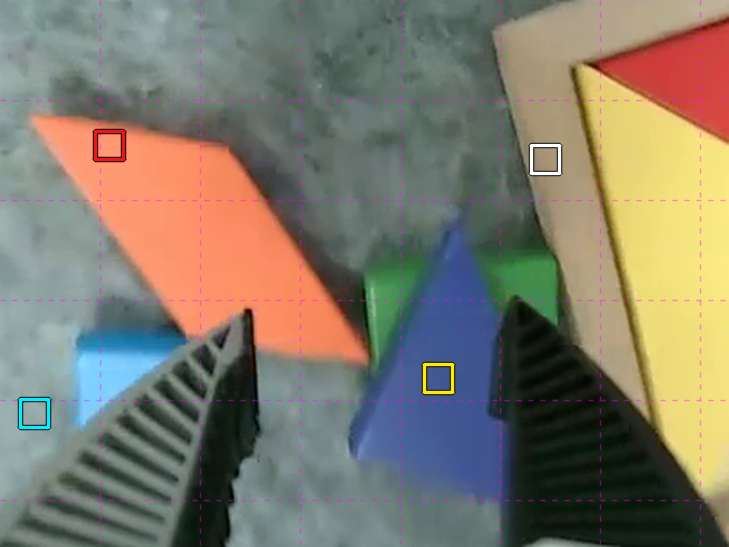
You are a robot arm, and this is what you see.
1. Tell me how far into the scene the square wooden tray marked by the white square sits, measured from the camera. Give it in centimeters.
The square wooden tray marked by the white square sits about 14.4 centimetres away.
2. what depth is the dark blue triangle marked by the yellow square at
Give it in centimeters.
I'd say 15.3 centimetres.
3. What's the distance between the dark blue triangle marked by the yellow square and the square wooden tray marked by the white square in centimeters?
That's roughly 4.4 centimetres.
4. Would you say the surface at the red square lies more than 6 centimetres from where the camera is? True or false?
true
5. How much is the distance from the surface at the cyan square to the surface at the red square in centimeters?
It comes to 5.8 centimetres.
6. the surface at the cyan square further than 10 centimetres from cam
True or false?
true
